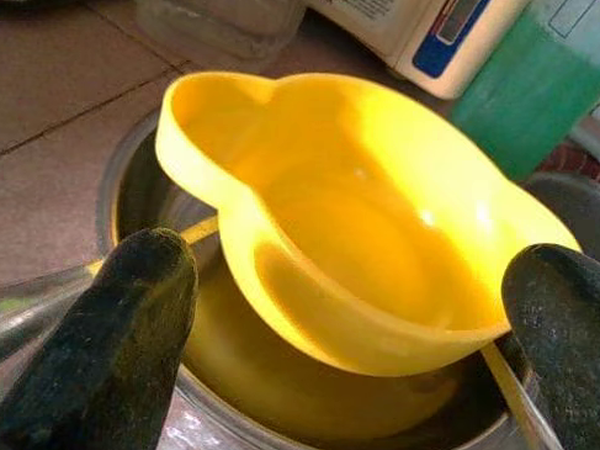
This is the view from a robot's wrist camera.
Compared with the cup seen at (x=356, y=239), is the spot at pixel (x=407, y=337) closer to the camera? Return a boolean. Answer: True
what depth is the spot at pixel (x=149, y=98) at
Give it in cm. Answer: Roughly 22.7 centimetres.
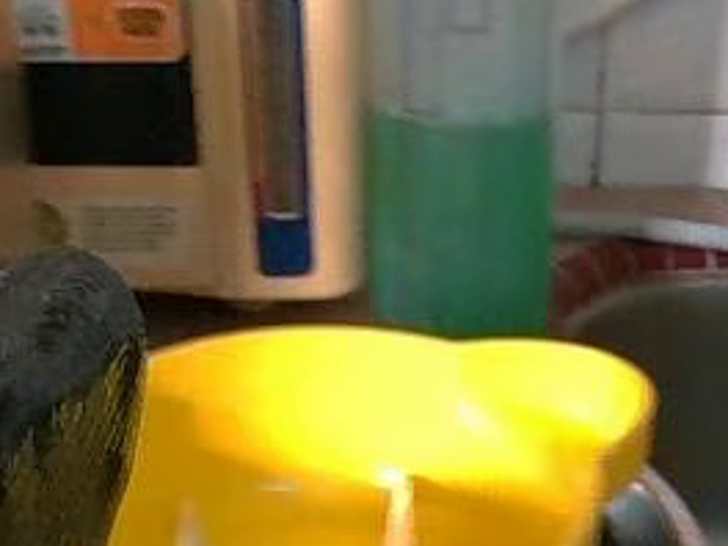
Compared with the spot at pixel (x=481, y=89), is the spot at pixel (x=288, y=508) closer to the camera? Return a boolean. Answer: True
what depth is the spot at pixel (x=31, y=409) at
Give it in cm. Answer: Roughly 7.6 centimetres.
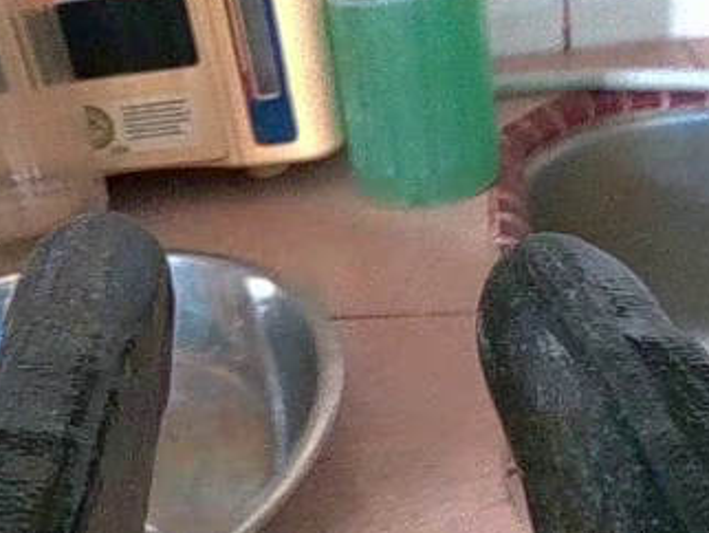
Compared with the spot at pixel (x=439, y=155), is the spot at pixel (x=166, y=355) closer to the camera? Return a boolean. Answer: True
what depth is the spot at pixel (x=393, y=340) at
Give it in cm. Answer: Roughly 27.5 centimetres.
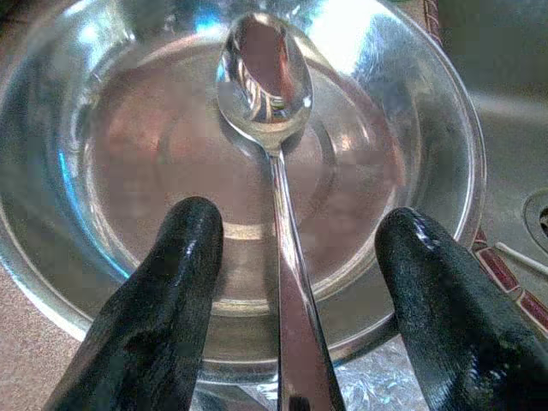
Compared with the steel spoon seen at (x=275, y=172), is the spot at pixel (x=334, y=69) closer to the camera? Return a boolean. Answer: False
what depth is the spot at pixel (x=341, y=23) at
Give it in cm. Answer: Roughly 16.2 centimetres.
